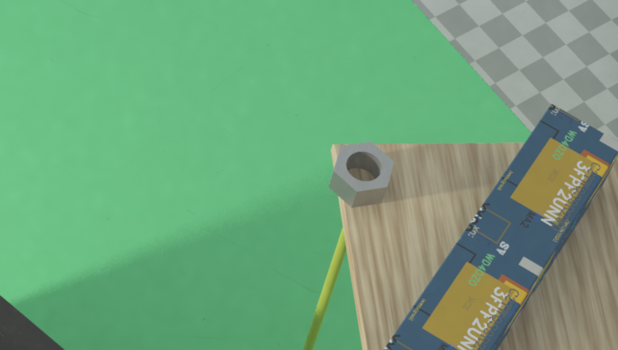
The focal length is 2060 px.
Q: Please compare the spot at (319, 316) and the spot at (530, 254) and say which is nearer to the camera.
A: spot at (530, 254)
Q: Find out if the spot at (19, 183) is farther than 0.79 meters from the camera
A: Yes.
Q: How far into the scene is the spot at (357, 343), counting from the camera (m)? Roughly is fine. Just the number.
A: 1.5
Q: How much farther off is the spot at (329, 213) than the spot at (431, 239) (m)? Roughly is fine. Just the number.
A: 0.3
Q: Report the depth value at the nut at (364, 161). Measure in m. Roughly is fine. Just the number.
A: 1.2
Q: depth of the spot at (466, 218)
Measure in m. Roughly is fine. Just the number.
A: 1.2
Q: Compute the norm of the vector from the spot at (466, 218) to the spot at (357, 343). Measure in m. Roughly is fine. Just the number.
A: 0.3
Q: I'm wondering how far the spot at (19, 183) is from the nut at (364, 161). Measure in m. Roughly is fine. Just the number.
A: 0.4
